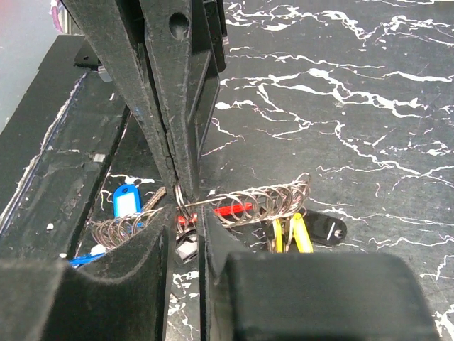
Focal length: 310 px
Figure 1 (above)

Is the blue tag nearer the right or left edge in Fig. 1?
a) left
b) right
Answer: a
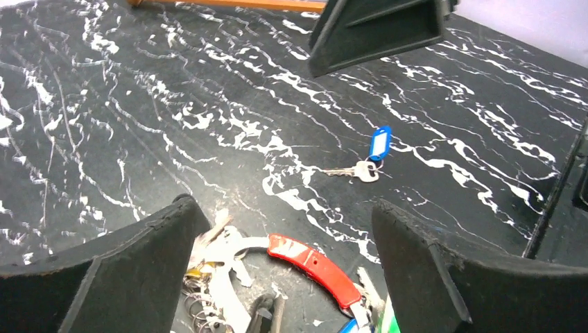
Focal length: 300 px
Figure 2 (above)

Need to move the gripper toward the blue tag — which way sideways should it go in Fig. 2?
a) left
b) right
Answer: b
